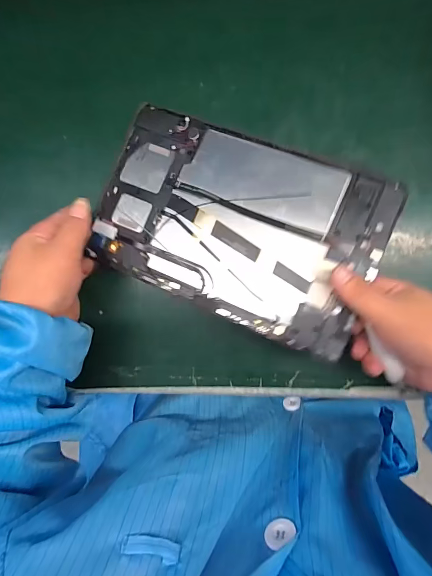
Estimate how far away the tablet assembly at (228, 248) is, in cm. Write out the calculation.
Opposite edges: (116, 165), (377, 272)
Real size ~ 23.8 cm
Size in the image = sqrt((377 - 116)**2 + (272 - 165)**2) = 282 px
Focal length ~ 360 px
Depth = focal length * real size / size in the image = 360 * 23.8 / 282 = 30.4 cm
